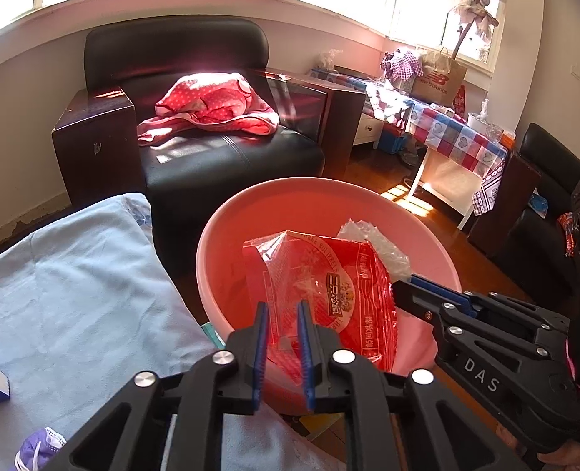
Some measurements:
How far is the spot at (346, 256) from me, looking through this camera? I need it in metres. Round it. approx. 0.15 m
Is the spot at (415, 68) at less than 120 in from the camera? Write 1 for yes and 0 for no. 1
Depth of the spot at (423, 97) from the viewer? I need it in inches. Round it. approx. 51 in
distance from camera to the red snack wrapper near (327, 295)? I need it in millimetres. approx. 141 mm
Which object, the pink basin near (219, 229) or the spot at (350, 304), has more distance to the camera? the pink basin near (219, 229)
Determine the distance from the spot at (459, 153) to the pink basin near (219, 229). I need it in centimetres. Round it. approx. 130 cm
